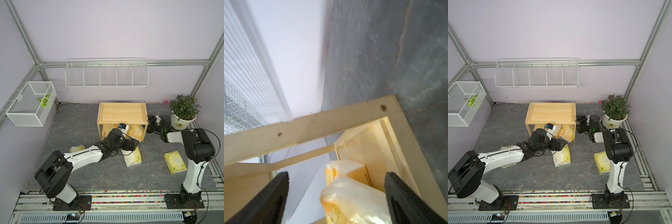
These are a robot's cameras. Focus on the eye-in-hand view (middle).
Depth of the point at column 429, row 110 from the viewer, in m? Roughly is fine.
0.10
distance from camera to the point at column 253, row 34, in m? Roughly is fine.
0.26
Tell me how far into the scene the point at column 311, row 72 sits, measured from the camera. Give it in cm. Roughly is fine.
41
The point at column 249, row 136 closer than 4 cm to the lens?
No.
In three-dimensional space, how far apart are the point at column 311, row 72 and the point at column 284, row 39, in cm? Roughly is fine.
14
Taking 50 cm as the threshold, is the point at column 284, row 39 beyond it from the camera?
No.
